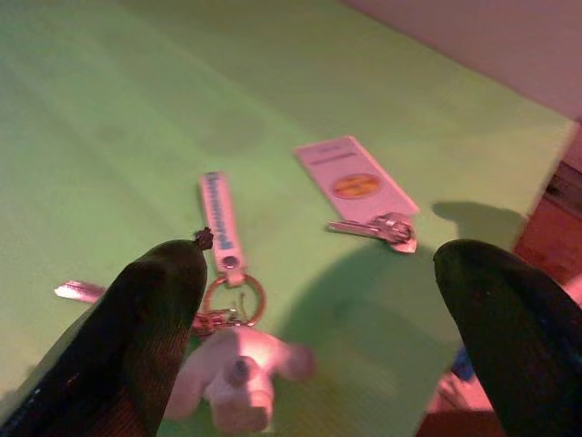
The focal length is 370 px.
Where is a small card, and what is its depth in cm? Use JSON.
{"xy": [348, 175], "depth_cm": 26.3}
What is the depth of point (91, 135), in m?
0.238
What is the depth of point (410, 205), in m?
0.255
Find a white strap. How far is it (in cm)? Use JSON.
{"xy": [227, 250], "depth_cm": 19.6}
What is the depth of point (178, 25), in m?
0.355
